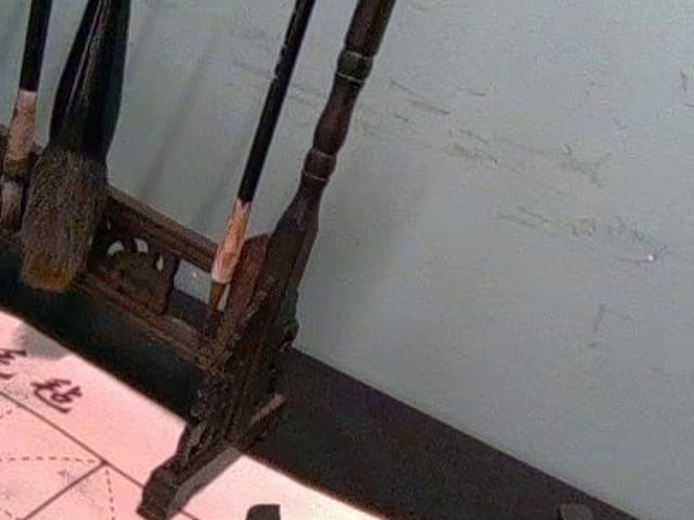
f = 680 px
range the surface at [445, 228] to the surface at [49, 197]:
21.5 cm
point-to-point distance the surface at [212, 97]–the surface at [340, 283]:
14.0 cm
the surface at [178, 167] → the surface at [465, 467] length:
26.4 cm
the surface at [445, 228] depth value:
40.7 cm
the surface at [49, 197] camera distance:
30.1 cm
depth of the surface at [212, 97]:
43.6 cm
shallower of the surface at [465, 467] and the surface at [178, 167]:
the surface at [465, 467]
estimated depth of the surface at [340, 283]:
43.6 cm
